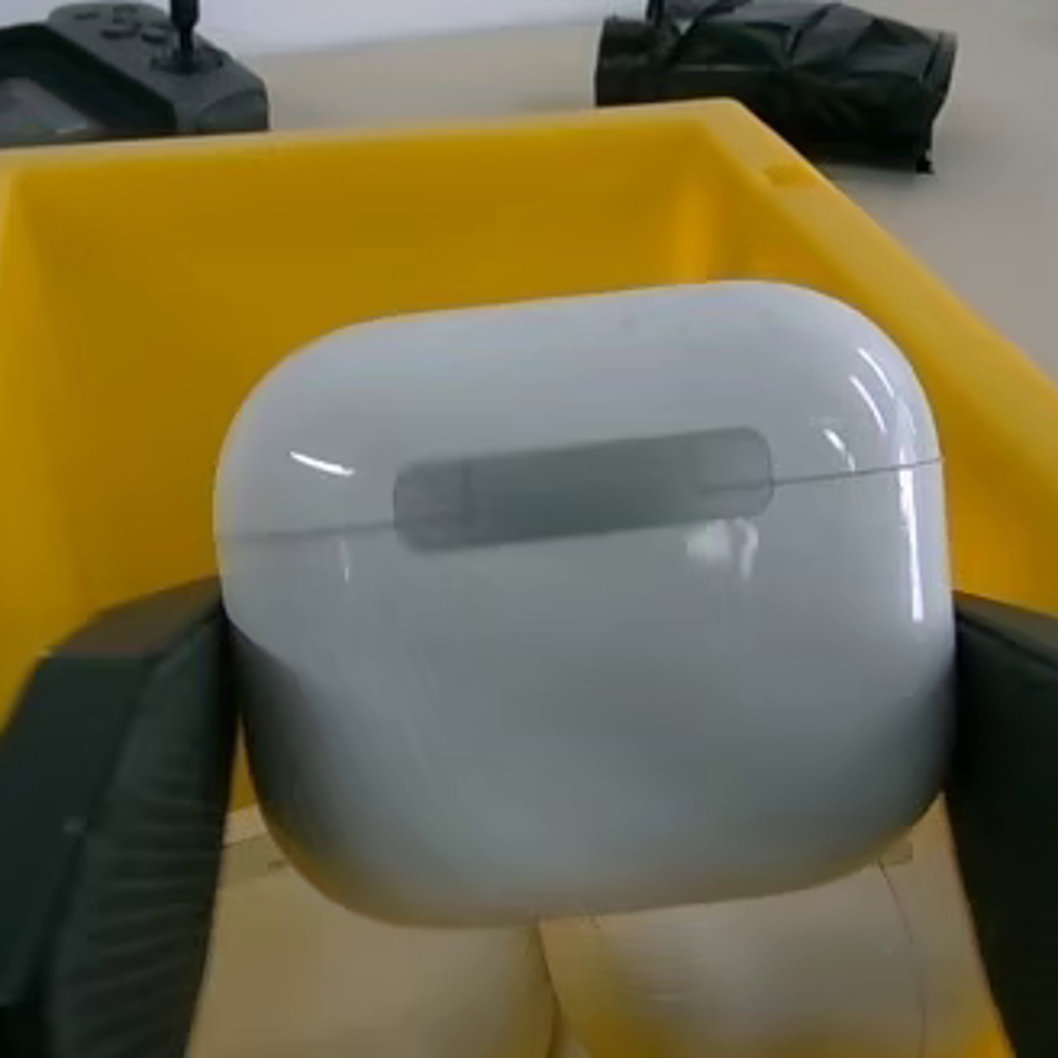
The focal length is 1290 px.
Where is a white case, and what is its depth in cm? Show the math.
Position in the image: (588, 582)
Edge pixels: (243, 645), (948, 564)
Apparent size = sqrt((948 - 243)**2 + (645 - 564)**2) = 710 px
True size ~ 5.0 cm
Depth = focal length * true size / apparent size = 1290 * 5.0 / 710 = 9.1 cm
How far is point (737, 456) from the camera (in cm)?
8.9
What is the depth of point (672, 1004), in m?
0.142
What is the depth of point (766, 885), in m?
0.090
